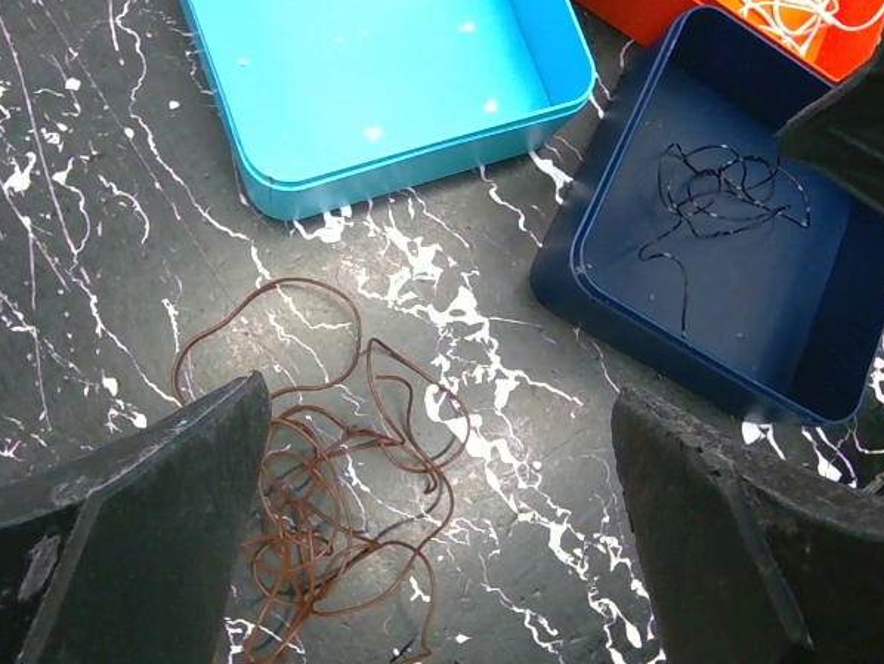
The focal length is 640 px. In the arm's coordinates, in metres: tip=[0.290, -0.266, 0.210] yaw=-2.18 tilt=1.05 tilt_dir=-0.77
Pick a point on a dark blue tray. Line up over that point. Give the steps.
Dark blue tray: at (772, 349)
Where the gripper would land: (344, 405)
Offset right in the picture ≈ 0.263 m
Offset up in the picture ≈ 0.035 m
Picture right, in the arm's axes = (cos(yaw), sin(yaw)) = (cos(-2.18), sin(-2.18)) = (-0.572, -0.820)
Picture up, in the arm's axes = (-sin(yaw), cos(yaw)) = (0.820, -0.572)
Move = offset right × picture right + offset up × picture up = 0.263 × (-0.572, -0.820) + 0.035 × (0.820, -0.572) = (-0.122, -0.236) m
Goal = tip + move = (0.290, -0.266) + (-0.122, -0.236) = (0.168, -0.502) m
Length of the move = √((-0.122)² + (-0.236)²) = 0.266 m
Lined up before moving (within 0.02 m)? 0.266 ≥ 0.02, so no
